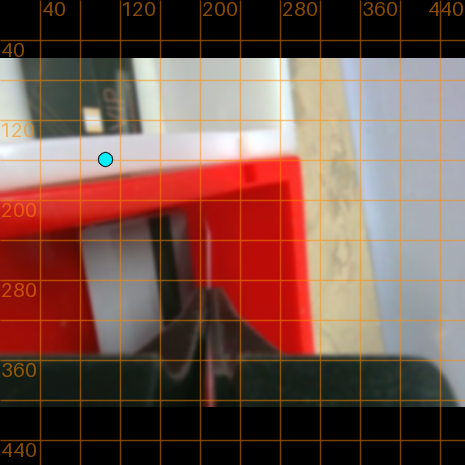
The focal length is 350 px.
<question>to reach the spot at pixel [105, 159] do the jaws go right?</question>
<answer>no</answer>
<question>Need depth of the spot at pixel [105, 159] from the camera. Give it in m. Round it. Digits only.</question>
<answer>0.09</answer>
